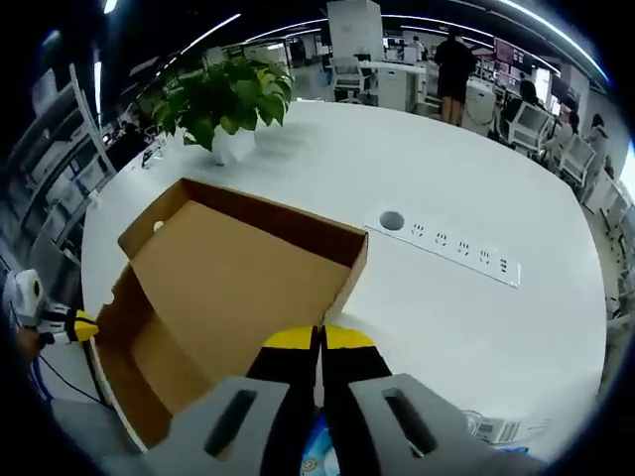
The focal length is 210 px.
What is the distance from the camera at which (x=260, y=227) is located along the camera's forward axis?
0.22 m

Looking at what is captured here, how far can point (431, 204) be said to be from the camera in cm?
33.9

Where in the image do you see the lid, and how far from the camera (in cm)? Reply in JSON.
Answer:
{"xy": [238, 268], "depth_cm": 19.0}

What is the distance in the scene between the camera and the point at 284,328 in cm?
14.9

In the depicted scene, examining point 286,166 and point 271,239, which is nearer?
point 271,239

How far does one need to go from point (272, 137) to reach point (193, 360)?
24.83 inches

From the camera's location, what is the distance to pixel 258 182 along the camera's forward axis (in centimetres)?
44.1

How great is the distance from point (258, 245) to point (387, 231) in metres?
0.20

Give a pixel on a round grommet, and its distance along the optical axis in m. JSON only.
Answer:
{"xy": [392, 220], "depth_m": 0.327}

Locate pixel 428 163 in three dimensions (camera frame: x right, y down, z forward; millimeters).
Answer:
(257, -167, 422)

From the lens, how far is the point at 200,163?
1.894 feet

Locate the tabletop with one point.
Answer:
[496,337]

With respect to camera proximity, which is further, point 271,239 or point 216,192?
point 216,192

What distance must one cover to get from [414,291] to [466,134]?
2.108 ft

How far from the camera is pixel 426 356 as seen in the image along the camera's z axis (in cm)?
19.0

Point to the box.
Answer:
(150,347)

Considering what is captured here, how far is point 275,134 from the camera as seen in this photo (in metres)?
0.62

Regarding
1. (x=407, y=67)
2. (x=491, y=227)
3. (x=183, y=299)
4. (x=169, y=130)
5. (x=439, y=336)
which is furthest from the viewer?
(x=407, y=67)

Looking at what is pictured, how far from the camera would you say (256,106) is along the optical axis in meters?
0.40

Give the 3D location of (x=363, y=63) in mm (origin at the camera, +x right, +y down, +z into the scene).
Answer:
(637, -2402, 2167)

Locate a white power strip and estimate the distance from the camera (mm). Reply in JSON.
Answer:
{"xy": [456, 248], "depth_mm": 274}

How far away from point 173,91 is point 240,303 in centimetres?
46.6
